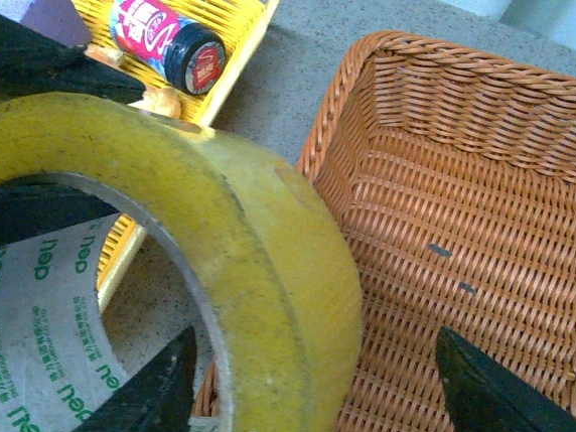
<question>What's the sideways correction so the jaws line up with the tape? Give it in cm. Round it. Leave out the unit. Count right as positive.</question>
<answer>-1</answer>
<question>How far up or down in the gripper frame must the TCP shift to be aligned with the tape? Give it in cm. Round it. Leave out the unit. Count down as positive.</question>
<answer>-4</answer>
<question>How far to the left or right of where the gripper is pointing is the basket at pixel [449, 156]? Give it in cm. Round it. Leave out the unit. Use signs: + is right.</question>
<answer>12</answer>
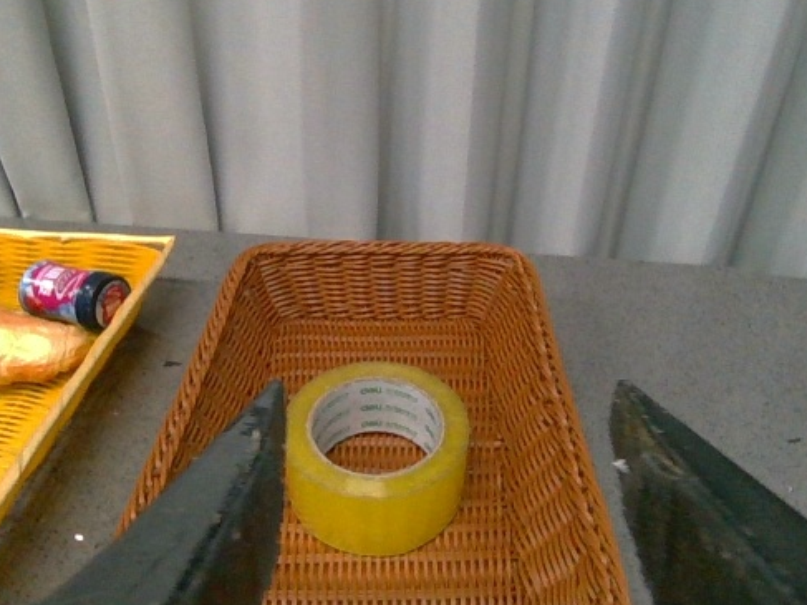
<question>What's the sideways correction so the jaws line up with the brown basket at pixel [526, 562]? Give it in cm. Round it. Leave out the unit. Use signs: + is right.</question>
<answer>7</answer>
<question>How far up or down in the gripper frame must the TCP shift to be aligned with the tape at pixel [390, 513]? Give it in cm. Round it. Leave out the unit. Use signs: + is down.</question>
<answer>23</answer>
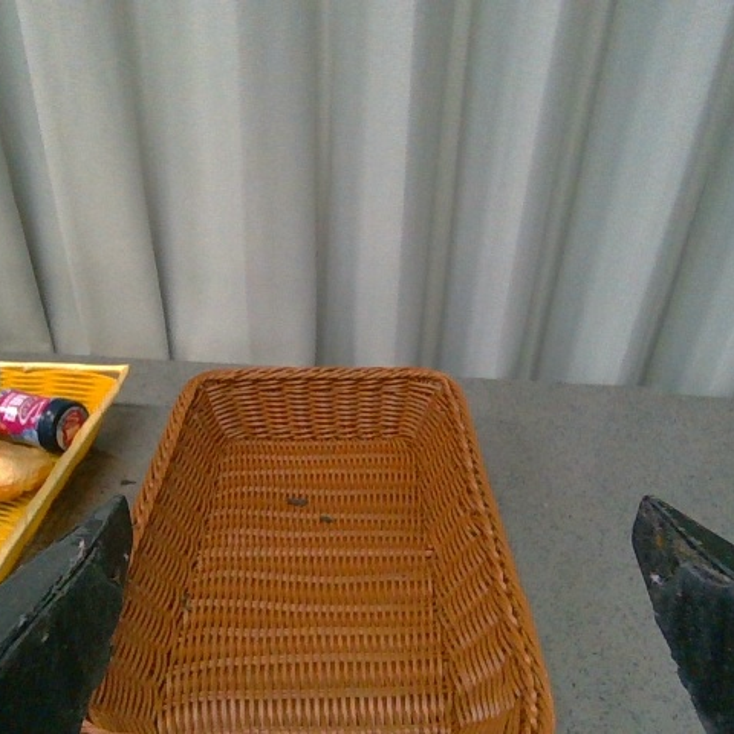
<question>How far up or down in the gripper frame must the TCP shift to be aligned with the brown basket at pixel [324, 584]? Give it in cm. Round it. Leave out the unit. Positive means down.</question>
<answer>26</answer>
